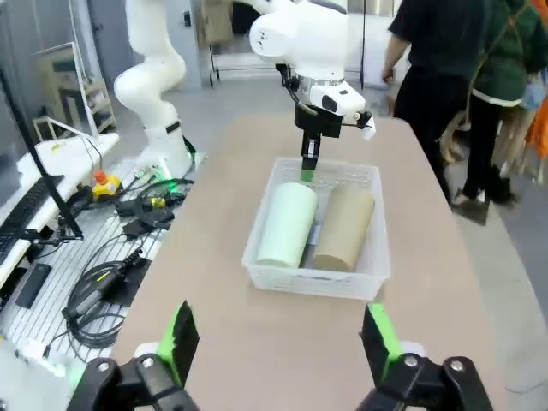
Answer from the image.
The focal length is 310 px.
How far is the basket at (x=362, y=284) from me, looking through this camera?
42.6 cm

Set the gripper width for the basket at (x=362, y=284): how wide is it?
21.1 cm

